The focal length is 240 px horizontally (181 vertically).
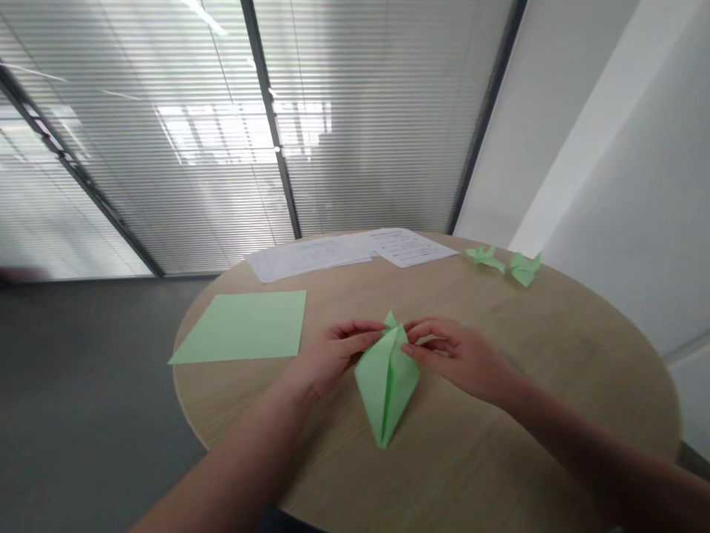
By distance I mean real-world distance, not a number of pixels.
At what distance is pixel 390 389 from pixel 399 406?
0.026 metres

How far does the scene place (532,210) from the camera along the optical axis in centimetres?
107.2

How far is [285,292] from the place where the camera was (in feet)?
1.719

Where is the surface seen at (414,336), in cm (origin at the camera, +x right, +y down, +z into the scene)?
(6.8, 10.7, 27.3)

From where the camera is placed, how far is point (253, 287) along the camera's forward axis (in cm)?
54.5

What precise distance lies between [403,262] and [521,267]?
0.909 feet

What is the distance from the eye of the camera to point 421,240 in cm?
78.7

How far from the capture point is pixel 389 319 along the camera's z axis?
1.037ft

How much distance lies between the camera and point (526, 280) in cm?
53.3

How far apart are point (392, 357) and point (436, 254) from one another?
0.502m

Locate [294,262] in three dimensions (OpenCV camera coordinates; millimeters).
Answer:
(-166, -14, 646)

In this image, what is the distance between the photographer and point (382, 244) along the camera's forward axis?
75.6 cm

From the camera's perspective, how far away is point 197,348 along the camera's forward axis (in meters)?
0.379

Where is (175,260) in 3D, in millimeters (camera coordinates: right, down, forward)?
(-1541, -67, 1980)

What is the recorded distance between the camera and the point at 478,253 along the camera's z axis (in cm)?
61.1

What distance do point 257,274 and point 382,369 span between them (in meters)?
0.451
